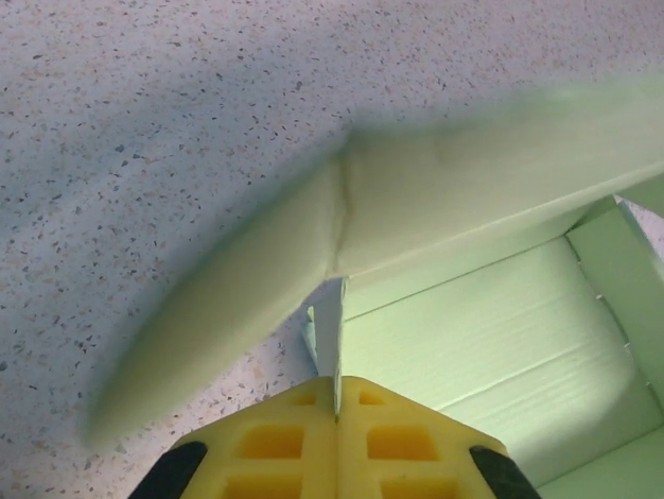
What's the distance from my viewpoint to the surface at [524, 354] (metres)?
Roughly 0.214 m.
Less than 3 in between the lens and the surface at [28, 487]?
no
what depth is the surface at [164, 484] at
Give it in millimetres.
54 mm from the camera.
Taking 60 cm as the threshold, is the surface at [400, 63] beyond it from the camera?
no
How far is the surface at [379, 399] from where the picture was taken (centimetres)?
Close to 7.9 cm.
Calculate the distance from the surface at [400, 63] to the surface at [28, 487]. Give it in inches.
Roughly 11.7 in.
